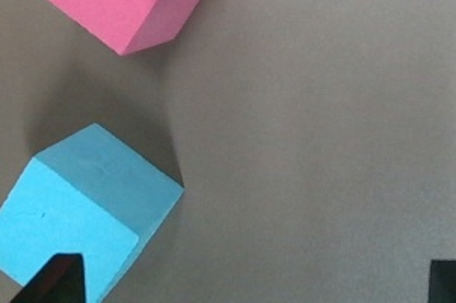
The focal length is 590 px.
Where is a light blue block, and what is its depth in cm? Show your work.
Location: (80, 217)
Edge pixels: (19, 175), (133, 260)
Apparent size = sqrt((133 - 19)**2 + (260 - 175)**2) = 142 px
True size ~ 6.4 cm
Depth = focal length * true size / apparent size = 590 * 6.4 / 142 = 26.6 cm
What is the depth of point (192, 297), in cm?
32.5
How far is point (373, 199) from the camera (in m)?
0.299
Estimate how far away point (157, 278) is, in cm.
32.6
